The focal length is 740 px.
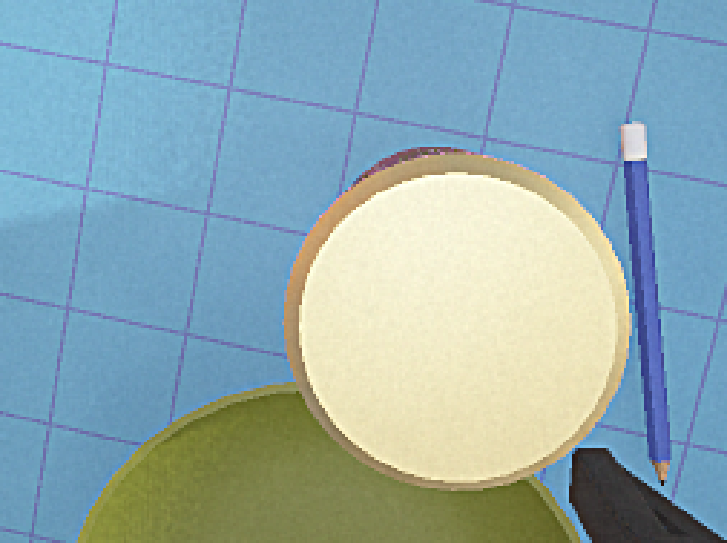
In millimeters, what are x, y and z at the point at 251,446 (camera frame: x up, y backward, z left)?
(-62, -270, 41)

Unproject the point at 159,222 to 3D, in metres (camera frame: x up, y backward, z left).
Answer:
(0.019, -0.269, 0.076)

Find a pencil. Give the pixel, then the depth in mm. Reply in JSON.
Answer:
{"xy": [645, 294], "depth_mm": 257}

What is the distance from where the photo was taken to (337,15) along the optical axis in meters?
0.252

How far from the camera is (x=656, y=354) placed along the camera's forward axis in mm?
261

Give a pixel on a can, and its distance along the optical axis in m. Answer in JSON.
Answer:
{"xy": [455, 320], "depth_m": 0.157}

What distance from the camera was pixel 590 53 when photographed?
25.0 cm

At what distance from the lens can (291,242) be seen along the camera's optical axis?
0.268m

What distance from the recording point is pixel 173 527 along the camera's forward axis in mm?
276

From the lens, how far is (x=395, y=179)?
0.504 ft

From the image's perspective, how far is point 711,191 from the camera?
25.7 cm

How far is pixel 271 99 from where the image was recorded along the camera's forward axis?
25.8 cm
